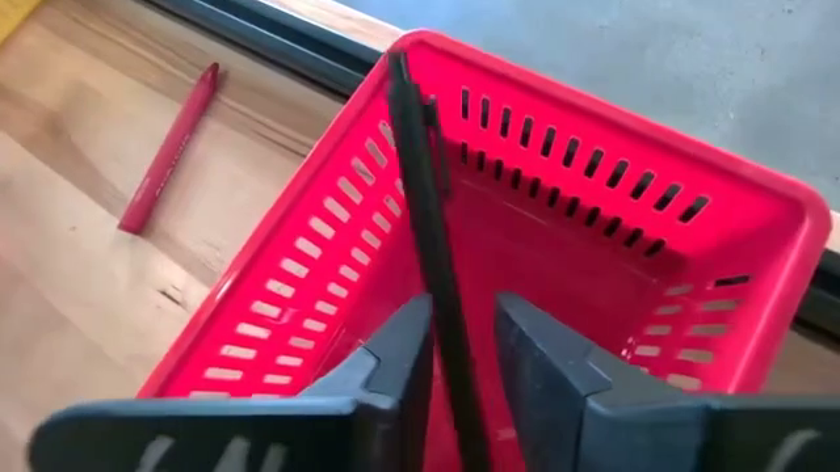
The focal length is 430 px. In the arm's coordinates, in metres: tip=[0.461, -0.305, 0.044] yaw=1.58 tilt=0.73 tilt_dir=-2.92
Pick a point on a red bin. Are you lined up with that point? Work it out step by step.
Red bin: at (592, 262)
Spot straight below the gripper: (469, 308)
Error right in the image ≈ 0.040 m
Error up in the image ≈ 0.023 m
Image right, in the arm's axes = (cos(yaw), sin(yaw)) = (cos(1.58), sin(1.58)) = (-0.009, 1.000)
Image up, in the arm's axes = (-sin(yaw), cos(yaw)) = (-1.000, -0.009)
Move = error right · image right + error up · image up = 0.040 · (-0.009, 1.000) + 0.023 · (-1.000, -0.009) = (-0.023, 0.040) m
Goal = tip + move = (0.461, -0.305) + (-0.023, 0.040) = (0.438, -0.265) m
Distance to move = √((-0.023)² + 0.040²) = 0.046 m
Lined up (within 0.02 m)? 0.046 ≥ 0.02, so no
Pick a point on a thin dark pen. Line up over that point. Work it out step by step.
Thin dark pen: at (420, 197)
Spot straight below the gripper: (469, 308)
Error right in the image ≈ -0.010 m
Error up in the image ≈ 0.027 m
Image right, in the arm's axes = (cos(yaw), sin(yaw)) = (cos(1.58), sin(1.58)) = (-0.009, 1.000)
Image up, in the arm's axes = (-sin(yaw), cos(yaw)) = (-1.000, -0.009)
Move = error right · image right + error up · image up = -0.010 · (-0.009, 1.000) + 0.027 · (-1.000, -0.009) = (-0.027, -0.010) m
Goal = tip + move = (0.461, -0.305) + (-0.027, -0.010) = (0.434, -0.315) m
Distance to move = √((-0.027)² + (-0.010)²) = 0.029 m
Already lined up (within 0.02 m)? 0.029 ≥ 0.02, so no
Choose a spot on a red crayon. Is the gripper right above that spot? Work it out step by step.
Red crayon: at (167, 148)
Spot straight below the gripper: (469, 308)
Error right in the image ≈ -0.139 m
Error up in the image ≈ 0.084 m
Image right, in the arm's axes = (cos(yaw), sin(yaw)) = (cos(1.58), sin(1.58)) = (-0.009, 1.000)
Image up, in the arm's axes = (-sin(yaw), cos(yaw)) = (-1.000, -0.009)
Move = error right · image right + error up · image up = -0.139 · (-0.009, 1.000) + 0.084 · (-1.000, -0.009) = (-0.083, -0.140) m
Goal = tip + move = (0.461, -0.305) + (-0.083, -0.140) = (0.378, -0.445) m
Distance to move = √((-0.083)² + (-0.140)²) = 0.163 m
Lined up (within 0.02 m)? 0.163 ≥ 0.02, so no
